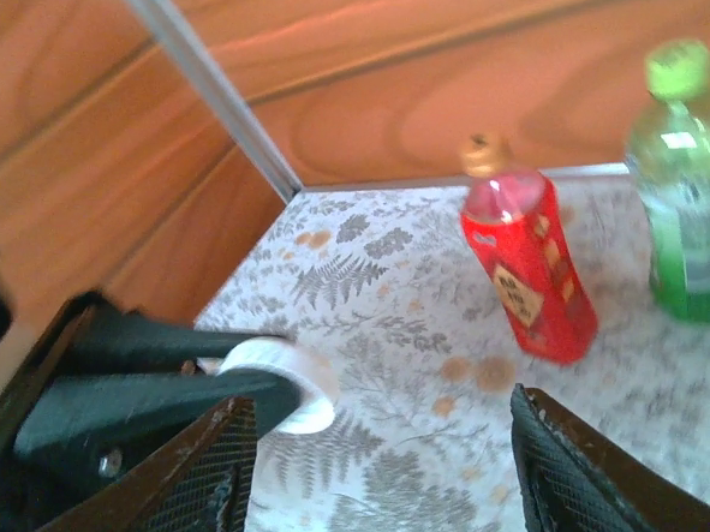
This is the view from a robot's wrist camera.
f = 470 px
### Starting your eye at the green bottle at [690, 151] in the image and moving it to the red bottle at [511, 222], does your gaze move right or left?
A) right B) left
B

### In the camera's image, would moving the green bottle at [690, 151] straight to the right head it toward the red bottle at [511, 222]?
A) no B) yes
A

